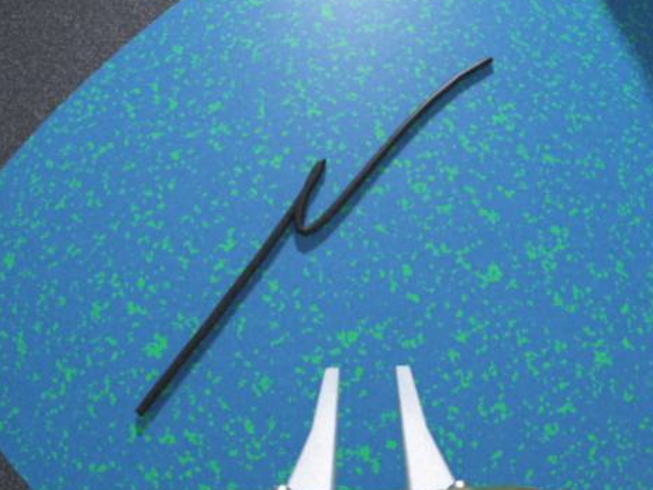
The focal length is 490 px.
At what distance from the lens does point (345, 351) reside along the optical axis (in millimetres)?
228

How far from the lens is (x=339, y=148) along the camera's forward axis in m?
0.267

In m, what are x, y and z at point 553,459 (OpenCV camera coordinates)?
(0.108, 0.103, 0.204)

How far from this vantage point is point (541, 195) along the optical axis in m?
0.254

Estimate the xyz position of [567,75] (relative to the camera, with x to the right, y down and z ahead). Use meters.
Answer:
(0.157, -0.114, 0.286)

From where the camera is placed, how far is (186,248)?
24.9 cm

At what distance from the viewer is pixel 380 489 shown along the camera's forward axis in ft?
0.668

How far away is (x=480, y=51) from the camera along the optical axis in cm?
29.3

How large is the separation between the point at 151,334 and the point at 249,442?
0.072m

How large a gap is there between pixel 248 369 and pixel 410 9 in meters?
0.251

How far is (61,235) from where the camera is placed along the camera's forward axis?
10.02 inches

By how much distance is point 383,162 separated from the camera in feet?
0.864

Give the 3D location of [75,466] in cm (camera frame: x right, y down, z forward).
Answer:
(-12.8, 10.8, 20.9)

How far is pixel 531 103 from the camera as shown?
0.277 meters

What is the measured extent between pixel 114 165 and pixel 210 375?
135 mm
